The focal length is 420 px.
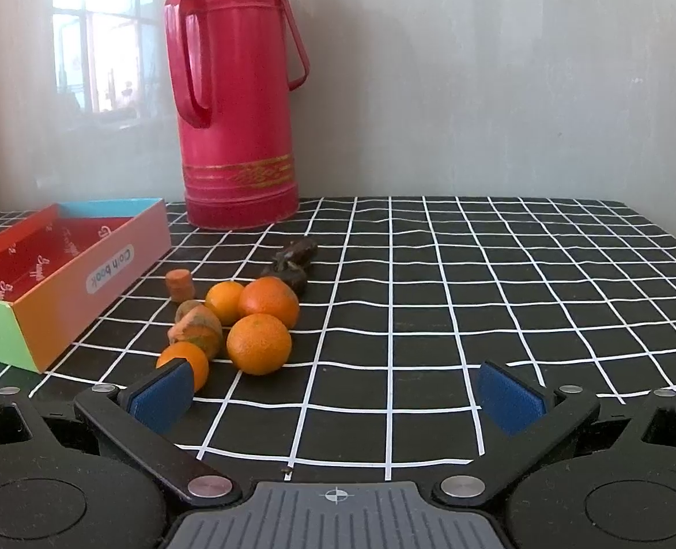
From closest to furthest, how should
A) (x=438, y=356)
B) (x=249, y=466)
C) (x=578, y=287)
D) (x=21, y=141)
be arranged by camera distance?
(x=249, y=466)
(x=438, y=356)
(x=578, y=287)
(x=21, y=141)

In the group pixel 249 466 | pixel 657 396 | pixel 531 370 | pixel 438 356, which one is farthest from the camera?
pixel 438 356

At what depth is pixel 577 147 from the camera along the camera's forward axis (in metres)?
0.546

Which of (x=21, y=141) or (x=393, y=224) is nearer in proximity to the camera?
(x=393, y=224)

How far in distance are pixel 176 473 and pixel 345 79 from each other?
0.570m

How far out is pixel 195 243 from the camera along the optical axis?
18.02 inches

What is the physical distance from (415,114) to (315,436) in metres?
0.475

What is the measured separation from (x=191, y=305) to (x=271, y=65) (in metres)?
0.302

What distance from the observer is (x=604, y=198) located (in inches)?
22.43

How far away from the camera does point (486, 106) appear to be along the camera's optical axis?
1.777 feet

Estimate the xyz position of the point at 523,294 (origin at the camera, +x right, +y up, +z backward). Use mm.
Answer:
(152, -17, -332)

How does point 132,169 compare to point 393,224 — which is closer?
point 393,224

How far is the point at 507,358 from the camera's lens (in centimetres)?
26.1

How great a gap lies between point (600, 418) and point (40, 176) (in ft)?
2.825

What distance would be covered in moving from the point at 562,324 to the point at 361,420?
0.567 ft

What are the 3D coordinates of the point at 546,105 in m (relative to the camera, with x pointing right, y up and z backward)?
(0.297, 0.237, -0.528)

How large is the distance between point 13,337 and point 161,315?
0.400ft

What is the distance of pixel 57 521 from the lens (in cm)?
4.3

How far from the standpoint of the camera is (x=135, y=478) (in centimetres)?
5.6

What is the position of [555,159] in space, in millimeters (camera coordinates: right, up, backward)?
(319, 164, -558)

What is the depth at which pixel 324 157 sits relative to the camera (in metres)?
0.593

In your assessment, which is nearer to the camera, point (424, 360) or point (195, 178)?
point (424, 360)

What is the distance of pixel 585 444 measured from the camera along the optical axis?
7.6cm
